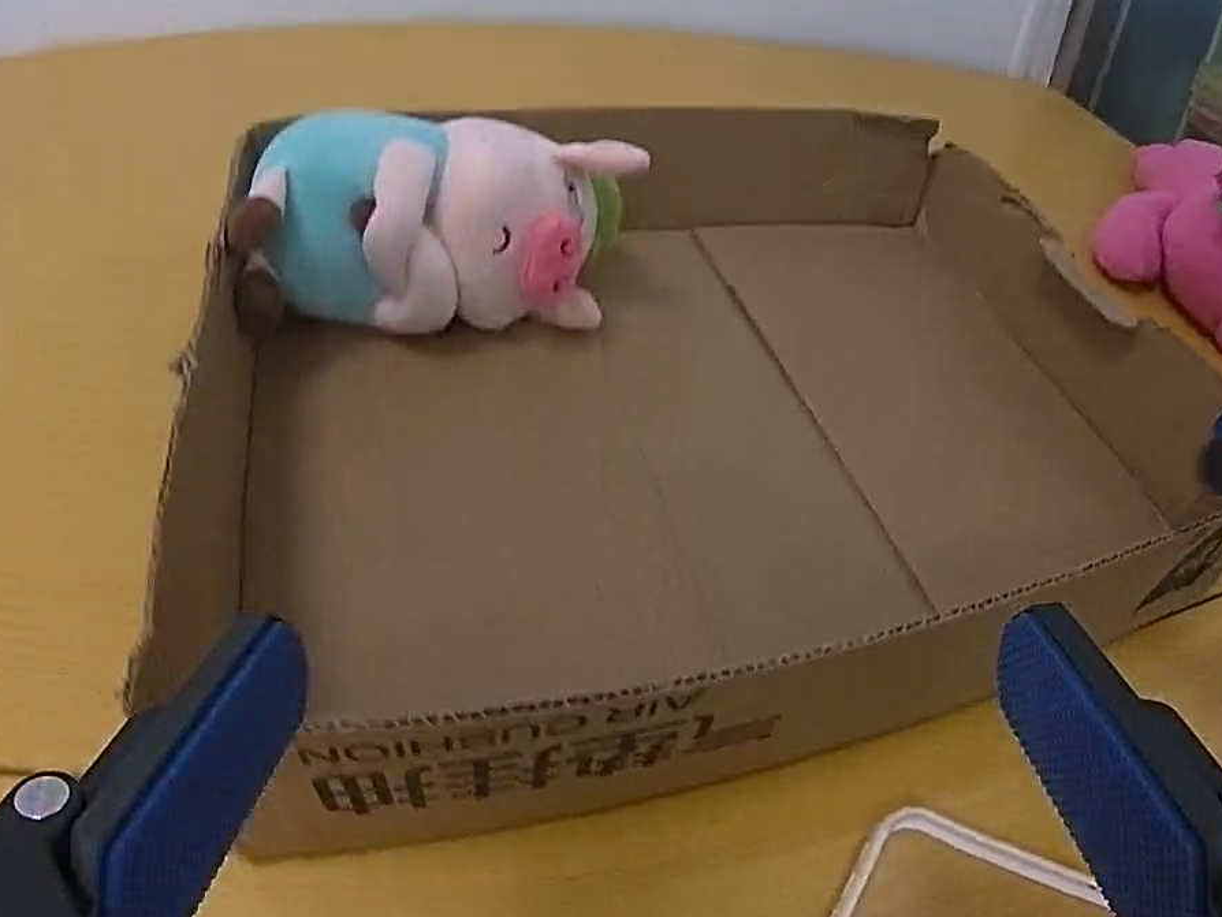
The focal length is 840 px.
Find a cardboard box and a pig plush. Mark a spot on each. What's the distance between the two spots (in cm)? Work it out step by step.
Cardboard box: at (742, 528), depth ≈ 33.1 cm
Pig plush: at (377, 219), depth ≈ 33.1 cm
Gap across the image ≈ 19.4 cm
Depth gap = 33.1 − 33.1 = 0.0 cm
Total distance = √(gap across the image² + depth gap²) = √(19.4² + 0.0²) = 19.4 cm
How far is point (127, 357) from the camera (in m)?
0.360
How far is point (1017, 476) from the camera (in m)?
0.379
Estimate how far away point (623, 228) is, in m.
0.498
